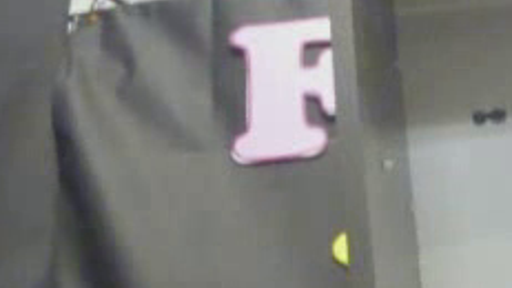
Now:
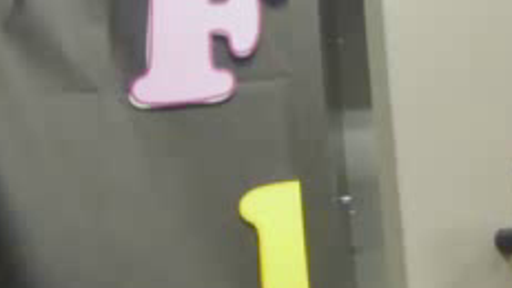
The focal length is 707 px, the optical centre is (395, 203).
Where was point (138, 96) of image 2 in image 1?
[240, 153]
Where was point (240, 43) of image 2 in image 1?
[328, 102]
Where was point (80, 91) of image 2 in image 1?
[188, 150]
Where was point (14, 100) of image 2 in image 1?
[127, 155]
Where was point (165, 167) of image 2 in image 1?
[265, 216]
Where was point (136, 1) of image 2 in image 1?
[235, 68]
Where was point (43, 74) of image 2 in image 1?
[153, 134]
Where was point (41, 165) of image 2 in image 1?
[152, 211]
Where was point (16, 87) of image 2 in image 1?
[129, 144]
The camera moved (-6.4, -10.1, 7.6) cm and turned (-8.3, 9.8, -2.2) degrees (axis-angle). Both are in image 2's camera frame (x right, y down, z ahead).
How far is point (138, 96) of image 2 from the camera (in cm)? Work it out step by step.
In image 1: (240, 153)
Lens distortion: too large to triangulate
Depth ≈ 109.0 cm
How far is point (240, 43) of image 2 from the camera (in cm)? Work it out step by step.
In image 1: (328, 102)
Lens distortion: too large to triangulate
Depth ≈ 113.5 cm
